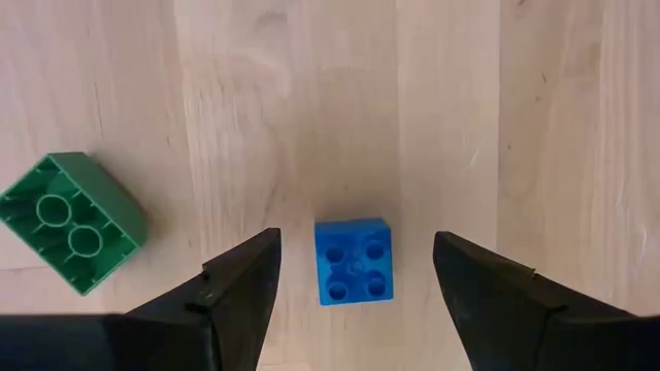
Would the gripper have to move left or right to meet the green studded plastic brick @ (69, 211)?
left
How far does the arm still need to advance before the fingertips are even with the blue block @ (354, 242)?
18 mm
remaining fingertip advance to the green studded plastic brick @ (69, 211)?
19 mm
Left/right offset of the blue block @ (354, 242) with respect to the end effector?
left: 2 mm
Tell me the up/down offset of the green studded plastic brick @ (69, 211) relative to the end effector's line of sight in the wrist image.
up: 4 mm
